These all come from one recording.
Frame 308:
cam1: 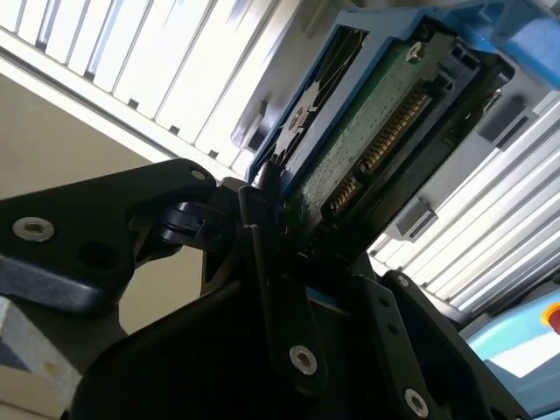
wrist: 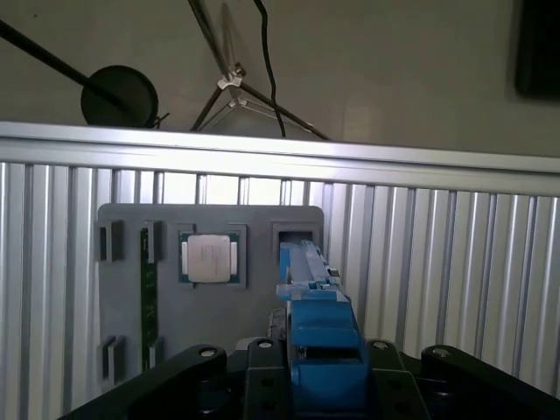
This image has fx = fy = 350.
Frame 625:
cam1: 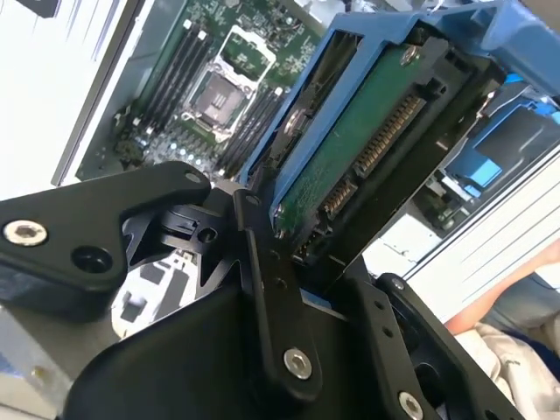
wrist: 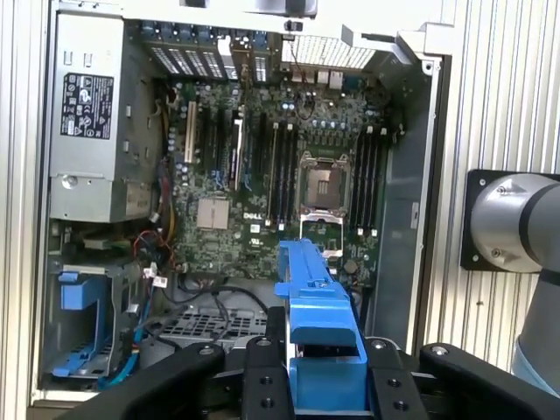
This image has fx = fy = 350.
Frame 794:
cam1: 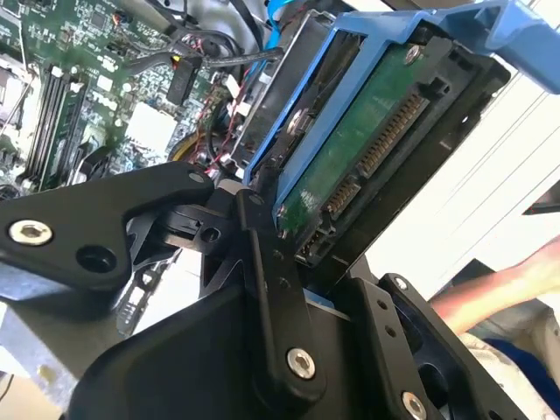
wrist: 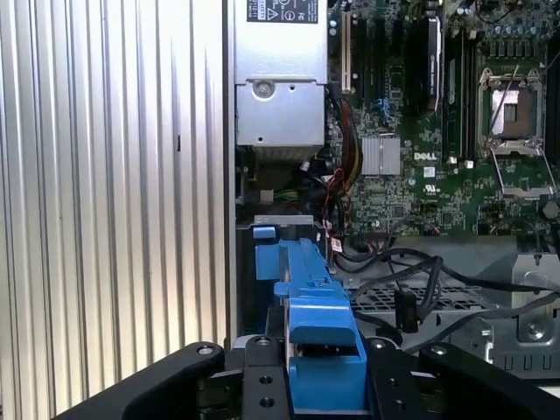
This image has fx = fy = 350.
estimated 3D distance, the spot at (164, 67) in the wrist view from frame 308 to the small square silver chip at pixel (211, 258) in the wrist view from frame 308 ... 100.9 cm
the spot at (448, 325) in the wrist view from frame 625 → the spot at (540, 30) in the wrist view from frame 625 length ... 48.9 cm
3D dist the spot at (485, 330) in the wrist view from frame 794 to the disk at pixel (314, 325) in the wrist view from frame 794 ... 26.2 cm
